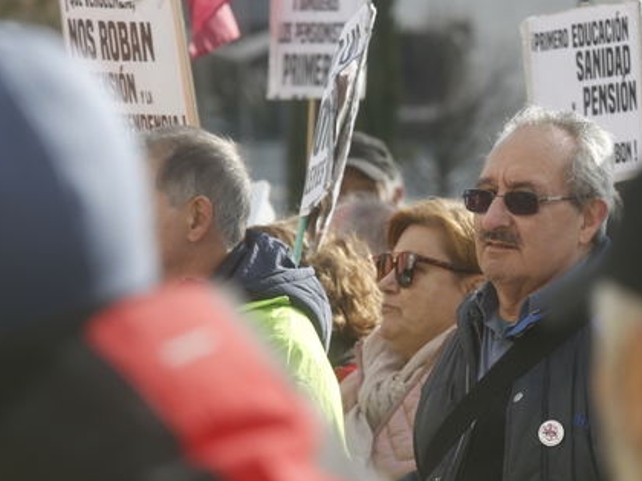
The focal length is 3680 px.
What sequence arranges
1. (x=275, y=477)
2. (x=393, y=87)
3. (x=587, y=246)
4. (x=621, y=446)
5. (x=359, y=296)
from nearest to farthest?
(x=275, y=477) < (x=621, y=446) < (x=587, y=246) < (x=359, y=296) < (x=393, y=87)

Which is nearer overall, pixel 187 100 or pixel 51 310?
pixel 51 310

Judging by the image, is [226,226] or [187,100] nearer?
[226,226]

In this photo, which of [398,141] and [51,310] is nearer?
[51,310]

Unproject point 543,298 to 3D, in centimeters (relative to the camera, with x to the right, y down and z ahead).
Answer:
(53, 14, 883)

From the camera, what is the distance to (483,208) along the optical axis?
9.60 meters

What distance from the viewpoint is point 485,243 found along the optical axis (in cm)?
933

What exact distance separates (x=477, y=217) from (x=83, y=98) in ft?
22.1

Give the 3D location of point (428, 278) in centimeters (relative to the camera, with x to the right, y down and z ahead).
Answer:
(35, 13, 1211)

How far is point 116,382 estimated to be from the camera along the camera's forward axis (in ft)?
8.68

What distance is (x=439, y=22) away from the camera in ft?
253

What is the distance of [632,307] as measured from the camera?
3.29 meters

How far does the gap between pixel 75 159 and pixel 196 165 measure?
23.4 feet

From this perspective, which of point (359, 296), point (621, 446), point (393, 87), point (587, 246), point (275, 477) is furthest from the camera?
point (393, 87)

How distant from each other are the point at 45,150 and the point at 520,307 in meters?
6.47

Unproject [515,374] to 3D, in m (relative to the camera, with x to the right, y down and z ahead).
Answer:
(0.47, 0.32, 8.80)

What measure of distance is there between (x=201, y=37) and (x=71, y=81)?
14.5m

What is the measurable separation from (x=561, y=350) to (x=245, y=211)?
1.58 metres

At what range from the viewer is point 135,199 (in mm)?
2911

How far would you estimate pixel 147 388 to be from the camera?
8.65 ft

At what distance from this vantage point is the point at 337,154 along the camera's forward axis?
14.2 m

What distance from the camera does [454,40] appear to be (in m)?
75.8

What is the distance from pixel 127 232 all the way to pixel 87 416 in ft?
0.91
